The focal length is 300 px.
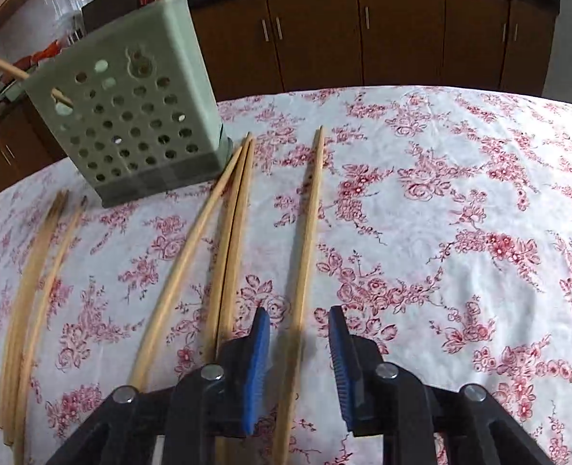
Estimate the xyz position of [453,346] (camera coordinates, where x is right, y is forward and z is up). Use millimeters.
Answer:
(79, 115, -54)

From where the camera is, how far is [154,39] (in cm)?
13.5

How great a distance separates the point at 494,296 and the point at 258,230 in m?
0.144

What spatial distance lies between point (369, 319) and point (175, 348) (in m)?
0.101

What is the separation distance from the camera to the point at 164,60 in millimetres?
148

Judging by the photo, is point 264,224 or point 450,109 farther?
point 450,109

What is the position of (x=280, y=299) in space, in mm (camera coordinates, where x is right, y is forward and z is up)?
(-3, 149, -34)

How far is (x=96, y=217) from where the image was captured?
0.230 metres

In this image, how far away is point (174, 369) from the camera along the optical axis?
0.132 m

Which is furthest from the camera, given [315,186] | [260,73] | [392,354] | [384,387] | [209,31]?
[260,73]

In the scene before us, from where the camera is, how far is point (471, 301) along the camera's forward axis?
0.127 meters

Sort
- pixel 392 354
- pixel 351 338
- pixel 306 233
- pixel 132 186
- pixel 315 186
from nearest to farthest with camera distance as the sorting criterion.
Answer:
pixel 351 338 < pixel 392 354 < pixel 306 233 < pixel 315 186 < pixel 132 186

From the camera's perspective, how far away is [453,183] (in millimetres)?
184

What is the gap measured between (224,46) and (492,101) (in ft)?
3.862

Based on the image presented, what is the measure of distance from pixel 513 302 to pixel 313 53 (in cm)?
131.0

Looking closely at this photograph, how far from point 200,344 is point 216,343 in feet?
0.037

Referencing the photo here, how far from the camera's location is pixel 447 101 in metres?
0.264

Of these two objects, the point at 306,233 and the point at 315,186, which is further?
the point at 315,186

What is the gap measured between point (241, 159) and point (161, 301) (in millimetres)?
125

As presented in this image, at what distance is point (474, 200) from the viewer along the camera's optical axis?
0.171 meters

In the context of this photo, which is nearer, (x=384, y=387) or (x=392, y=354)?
(x=384, y=387)

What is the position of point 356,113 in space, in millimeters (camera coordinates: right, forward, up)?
(66, 260, 114)

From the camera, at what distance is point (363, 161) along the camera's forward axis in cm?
21.1
